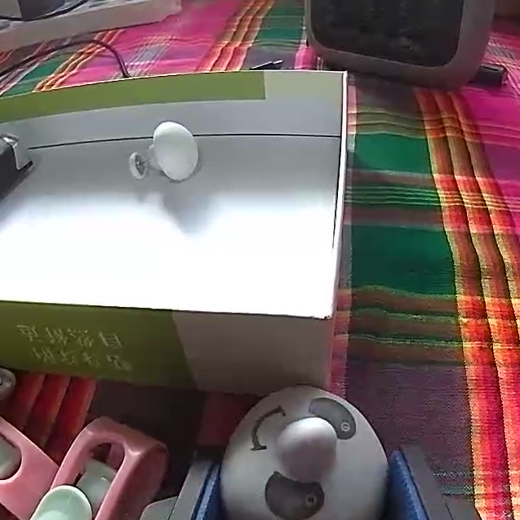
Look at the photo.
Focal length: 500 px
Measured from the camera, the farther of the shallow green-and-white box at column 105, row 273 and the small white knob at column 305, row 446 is the shallow green-and-white box.
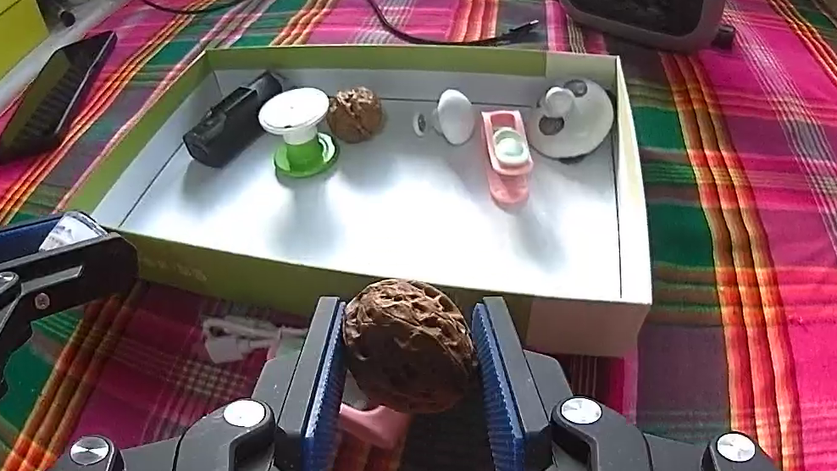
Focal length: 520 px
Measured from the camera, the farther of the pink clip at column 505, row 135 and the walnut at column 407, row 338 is the pink clip.
